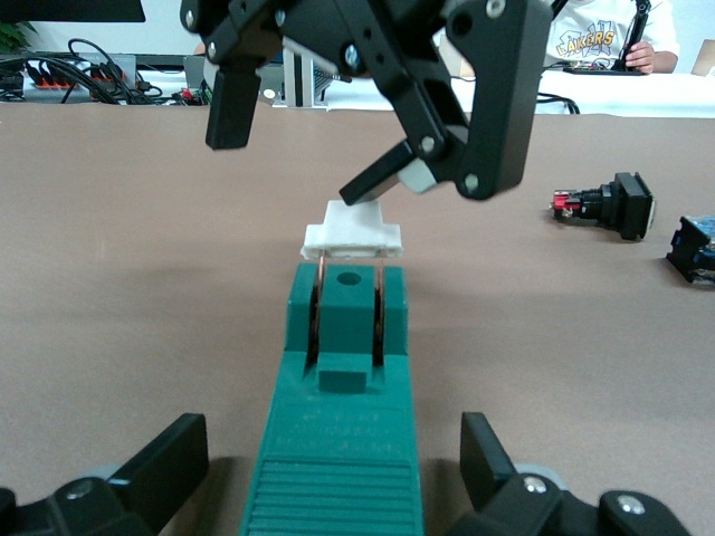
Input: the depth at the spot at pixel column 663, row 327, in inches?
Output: 8.5 in or so.
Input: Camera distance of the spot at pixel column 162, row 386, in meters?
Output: Its depth is about 0.172 m.
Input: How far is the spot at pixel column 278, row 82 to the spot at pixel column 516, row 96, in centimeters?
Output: Estimated: 63.5 cm.
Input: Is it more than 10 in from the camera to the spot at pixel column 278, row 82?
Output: yes
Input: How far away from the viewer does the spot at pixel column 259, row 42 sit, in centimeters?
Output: The spot at pixel column 259, row 42 sits about 18.8 cm away.
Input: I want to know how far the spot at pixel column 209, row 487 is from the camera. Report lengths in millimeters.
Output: It's 137 mm away.
